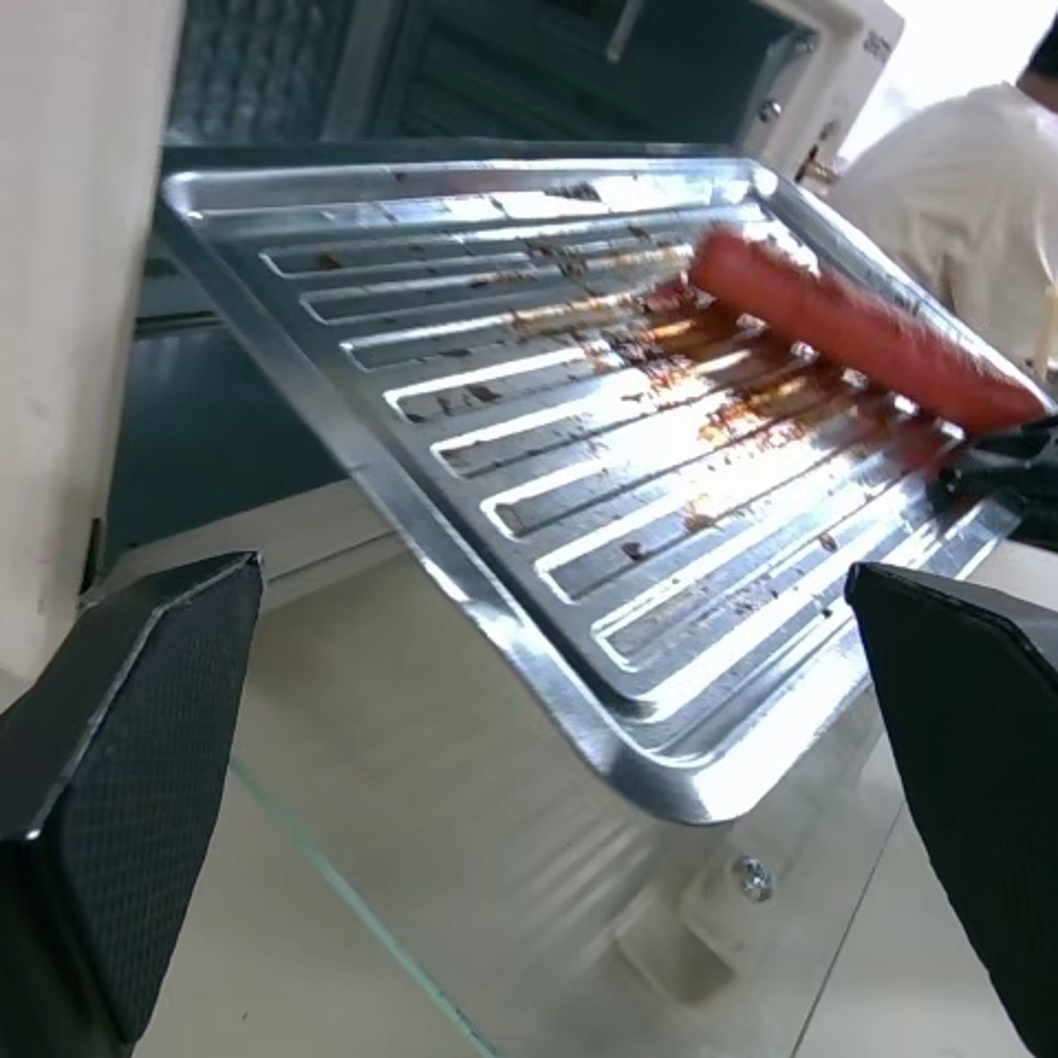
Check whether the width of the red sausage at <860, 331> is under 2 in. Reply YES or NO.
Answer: YES.
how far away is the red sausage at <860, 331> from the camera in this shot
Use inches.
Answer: 10.2 in.
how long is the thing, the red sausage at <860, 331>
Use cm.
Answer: 11.1 cm.
